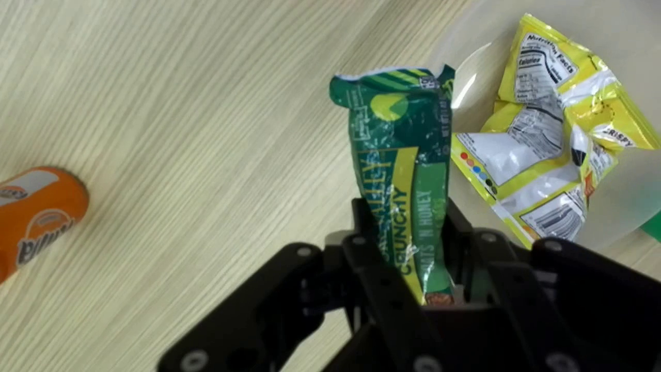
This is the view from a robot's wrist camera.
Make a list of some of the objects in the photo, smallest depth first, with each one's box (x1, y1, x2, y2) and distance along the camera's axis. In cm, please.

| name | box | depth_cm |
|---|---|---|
| yellow snack bag | [451, 14, 660, 248] | 25.7 |
| orange soda can | [0, 167, 89, 283] | 26.8 |
| translucent plastic bowl | [430, 0, 661, 249] | 29.3 |

